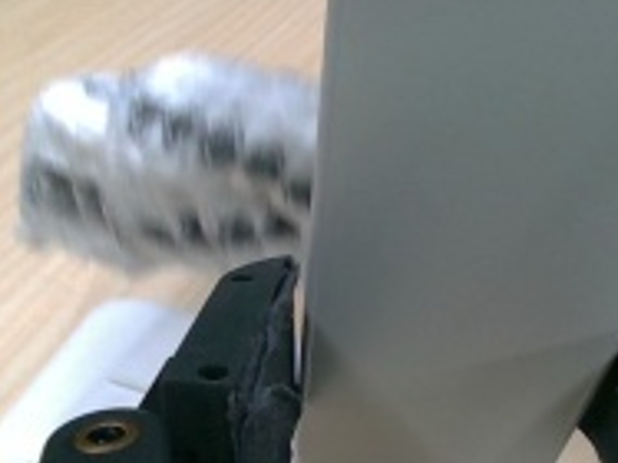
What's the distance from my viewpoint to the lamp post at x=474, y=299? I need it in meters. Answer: Around 0.079 m
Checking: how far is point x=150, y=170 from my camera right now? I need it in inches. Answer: Around 6.9 in
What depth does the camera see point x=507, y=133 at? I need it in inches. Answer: Around 2.6 in
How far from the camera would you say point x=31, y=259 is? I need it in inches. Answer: Around 12.2 in
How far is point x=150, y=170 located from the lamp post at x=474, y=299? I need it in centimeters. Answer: Around 11.4 cm
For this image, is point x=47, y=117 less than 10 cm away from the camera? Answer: No
